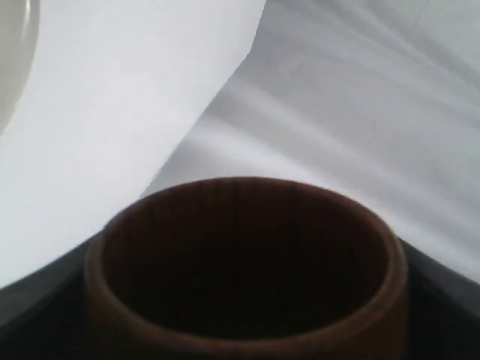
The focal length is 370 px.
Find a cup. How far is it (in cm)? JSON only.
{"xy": [243, 263], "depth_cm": 12.5}
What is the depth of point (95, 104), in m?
0.307
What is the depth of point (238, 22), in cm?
57.6
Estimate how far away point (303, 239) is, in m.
0.121
